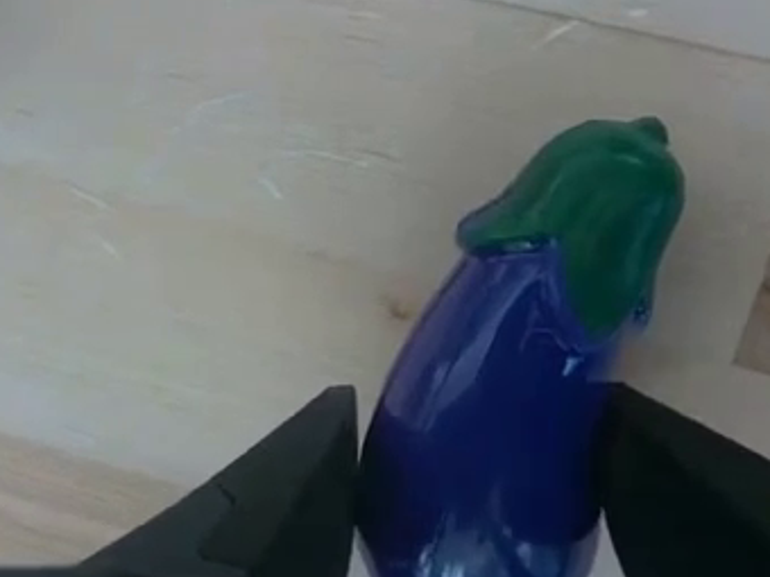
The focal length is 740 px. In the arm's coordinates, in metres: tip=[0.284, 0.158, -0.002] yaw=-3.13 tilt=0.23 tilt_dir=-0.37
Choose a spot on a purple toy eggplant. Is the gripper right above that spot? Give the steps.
Purple toy eggplant: pixel (499, 442)
Spot straight below the gripper: (476, 411)
Offset right in the picture ≈ 0.005 m
Offset up in the picture ≈ 0.004 m
Picture right, in the arm's axes = (cos(yaw), sin(yaw)) = (cos(-3.13), sin(-3.13)) = (-1.000, -0.012)
Picture up, in the arm's axes = (-sin(yaw), cos(yaw)) = (0.012, -1.000)
Move = offset right × picture right + offset up × picture up = 0.005 × (-1.000, -0.012) + 0.004 × (0.012, -1.000) = (-0.005, -0.004) m
Goal = tip + move = (0.284, 0.158) + (-0.005, -0.004) = (0.279, 0.154) m
Length of the move = √((-0.005)² + (-0.004)²) = 0.006 m
Lined up (within 0.02 m)? 0.006 < 0.02, so yes
